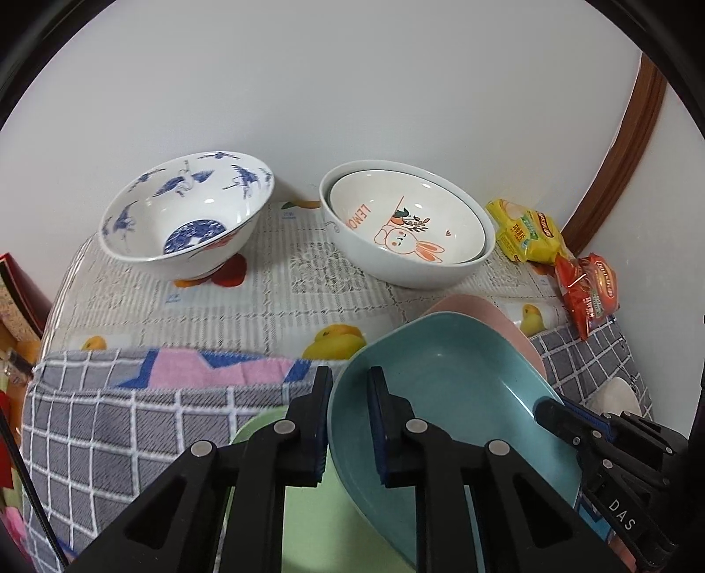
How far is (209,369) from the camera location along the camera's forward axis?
7.27 inches

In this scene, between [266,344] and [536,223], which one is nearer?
[266,344]

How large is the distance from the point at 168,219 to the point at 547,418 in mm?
400

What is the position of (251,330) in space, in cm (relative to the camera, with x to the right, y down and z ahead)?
(-8.4, 2.1, 22.6)

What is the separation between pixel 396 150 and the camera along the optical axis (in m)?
0.319

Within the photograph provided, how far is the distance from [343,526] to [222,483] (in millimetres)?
129

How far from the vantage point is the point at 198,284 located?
9.70 inches

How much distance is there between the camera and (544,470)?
109mm

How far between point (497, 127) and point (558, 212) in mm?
311

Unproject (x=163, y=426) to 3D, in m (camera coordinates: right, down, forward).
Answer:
(-0.138, 0.089, 0.154)

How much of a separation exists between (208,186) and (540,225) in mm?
494

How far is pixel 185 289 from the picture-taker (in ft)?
0.781

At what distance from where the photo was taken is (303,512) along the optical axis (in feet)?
0.471

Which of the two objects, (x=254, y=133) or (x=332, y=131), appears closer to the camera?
(x=254, y=133)

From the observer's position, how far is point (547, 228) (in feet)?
1.170

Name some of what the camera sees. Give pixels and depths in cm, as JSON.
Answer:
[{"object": "teal square plate", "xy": [445, 397], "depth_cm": 14.2}, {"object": "blue-and-white crane bowl", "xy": [184, 217], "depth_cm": 26.8}, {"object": "pale green plate", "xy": [304, 507], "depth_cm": 14.6}, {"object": "pink plate", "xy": [484, 313], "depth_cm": 24.3}, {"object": "larger white bowl", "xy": [378, 264], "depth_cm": 22.7}]

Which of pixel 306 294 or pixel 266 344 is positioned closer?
pixel 266 344

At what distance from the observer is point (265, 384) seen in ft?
0.619
